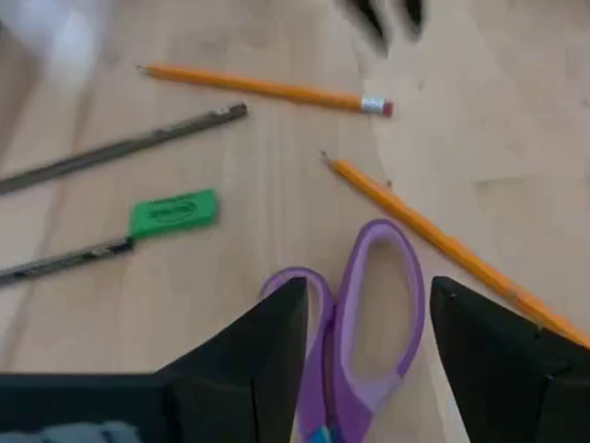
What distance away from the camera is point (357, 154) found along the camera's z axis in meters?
0.233

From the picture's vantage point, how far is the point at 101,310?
204mm

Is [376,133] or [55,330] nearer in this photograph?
[55,330]

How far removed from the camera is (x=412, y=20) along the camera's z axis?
0.967 feet

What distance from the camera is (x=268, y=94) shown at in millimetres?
272

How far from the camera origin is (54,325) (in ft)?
0.667

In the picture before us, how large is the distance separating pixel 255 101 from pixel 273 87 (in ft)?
0.050

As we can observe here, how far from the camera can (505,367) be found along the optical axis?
66mm

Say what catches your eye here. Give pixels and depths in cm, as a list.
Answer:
- green eraser [172, 212]: 22.3 cm

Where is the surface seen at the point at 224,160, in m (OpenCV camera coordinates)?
(-0.042, -0.037, 0.245)

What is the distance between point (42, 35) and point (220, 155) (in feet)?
0.739

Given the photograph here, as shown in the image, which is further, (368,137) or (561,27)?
(561,27)

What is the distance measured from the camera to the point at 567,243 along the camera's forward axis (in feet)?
0.603

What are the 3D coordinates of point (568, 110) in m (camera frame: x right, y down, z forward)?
(0.167, -0.068, 0.228)

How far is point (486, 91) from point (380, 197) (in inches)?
4.37

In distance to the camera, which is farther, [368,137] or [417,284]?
[368,137]

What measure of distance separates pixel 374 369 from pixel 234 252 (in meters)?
0.091

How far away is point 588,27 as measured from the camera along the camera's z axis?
26.5cm
